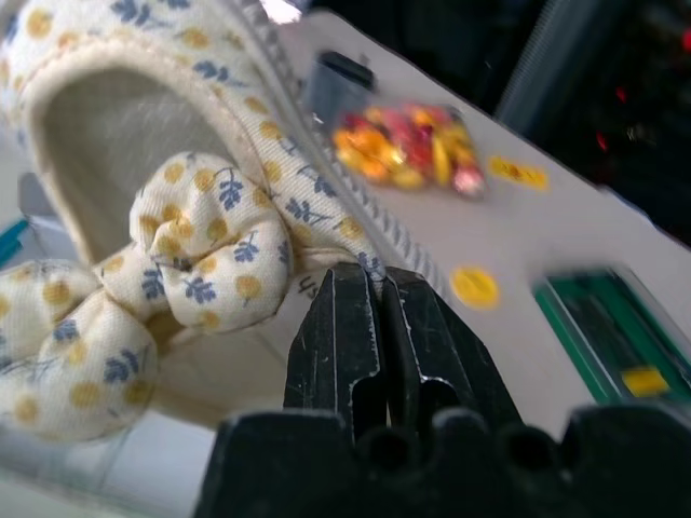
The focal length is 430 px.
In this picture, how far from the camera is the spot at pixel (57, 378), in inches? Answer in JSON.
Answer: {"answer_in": 3.5}
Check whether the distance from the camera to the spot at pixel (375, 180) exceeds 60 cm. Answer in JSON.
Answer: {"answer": false}
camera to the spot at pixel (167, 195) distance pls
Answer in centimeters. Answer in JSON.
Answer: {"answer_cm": 9.4}
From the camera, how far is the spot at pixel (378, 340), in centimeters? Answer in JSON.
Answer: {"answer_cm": 6.9}
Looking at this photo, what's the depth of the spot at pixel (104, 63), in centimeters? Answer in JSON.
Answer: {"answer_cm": 9.2}
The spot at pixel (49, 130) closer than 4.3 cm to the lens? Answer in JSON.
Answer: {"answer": false}
